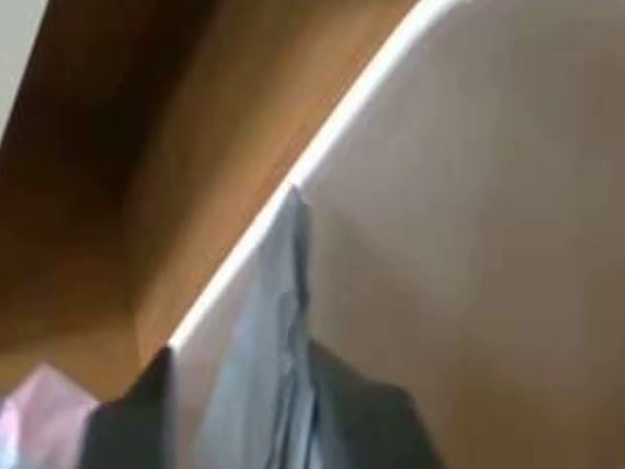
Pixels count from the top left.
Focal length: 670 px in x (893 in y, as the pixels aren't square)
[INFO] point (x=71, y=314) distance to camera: 61.3 centimetres.
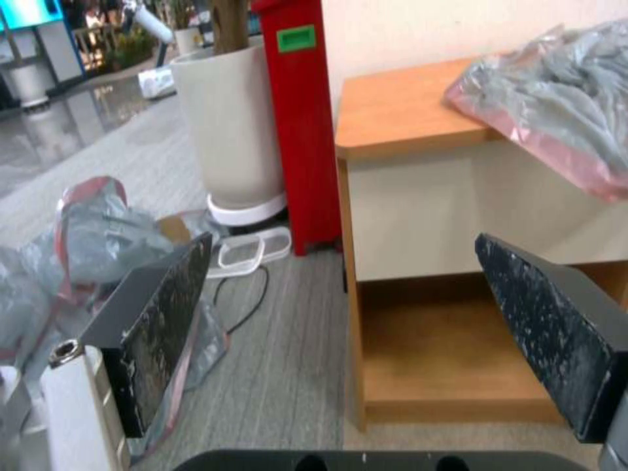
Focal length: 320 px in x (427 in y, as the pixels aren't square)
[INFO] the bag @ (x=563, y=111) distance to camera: 32.4 centimetres.
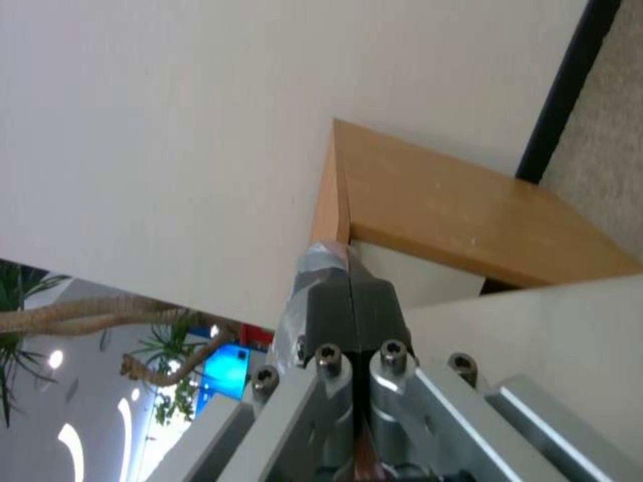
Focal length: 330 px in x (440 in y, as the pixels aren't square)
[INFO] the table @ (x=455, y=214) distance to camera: 40.8 centimetres.
